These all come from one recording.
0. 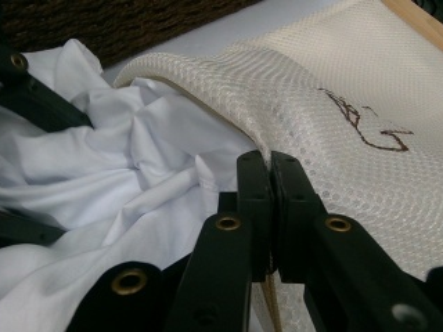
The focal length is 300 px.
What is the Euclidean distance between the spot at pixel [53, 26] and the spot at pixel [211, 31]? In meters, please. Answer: 0.13
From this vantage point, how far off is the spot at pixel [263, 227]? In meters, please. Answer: 0.08
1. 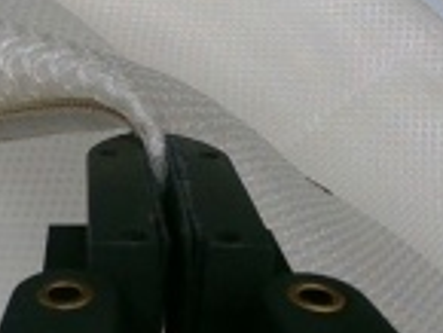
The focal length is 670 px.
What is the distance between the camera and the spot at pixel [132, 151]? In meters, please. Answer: 0.11
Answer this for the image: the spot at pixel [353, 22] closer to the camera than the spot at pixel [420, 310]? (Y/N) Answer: N
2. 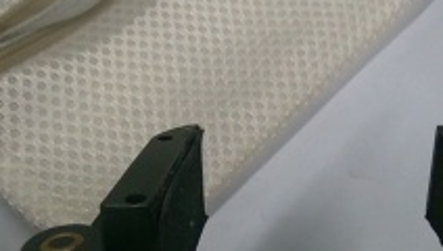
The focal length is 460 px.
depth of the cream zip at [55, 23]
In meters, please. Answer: 0.15
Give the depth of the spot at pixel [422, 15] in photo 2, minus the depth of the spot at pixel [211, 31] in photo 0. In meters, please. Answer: -0.11
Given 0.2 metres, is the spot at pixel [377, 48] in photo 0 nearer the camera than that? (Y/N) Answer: N
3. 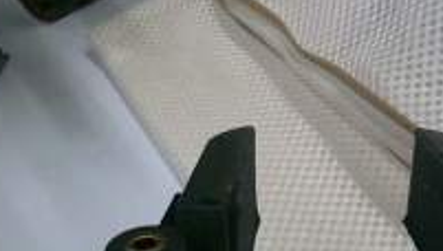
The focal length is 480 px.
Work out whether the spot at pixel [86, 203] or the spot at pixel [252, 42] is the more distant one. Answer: spot at pixel [252, 42]
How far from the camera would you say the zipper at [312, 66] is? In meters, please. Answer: 0.22
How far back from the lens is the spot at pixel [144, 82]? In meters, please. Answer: 0.25
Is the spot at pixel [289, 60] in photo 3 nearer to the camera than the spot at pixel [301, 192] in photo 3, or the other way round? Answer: spot at pixel [301, 192] in photo 3
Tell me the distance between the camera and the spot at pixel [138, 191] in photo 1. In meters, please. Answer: 0.09
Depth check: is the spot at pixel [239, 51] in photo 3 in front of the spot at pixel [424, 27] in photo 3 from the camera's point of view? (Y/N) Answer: N
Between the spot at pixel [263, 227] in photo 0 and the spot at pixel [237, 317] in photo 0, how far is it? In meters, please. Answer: 0.03
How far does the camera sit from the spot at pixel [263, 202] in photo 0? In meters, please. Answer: 0.08
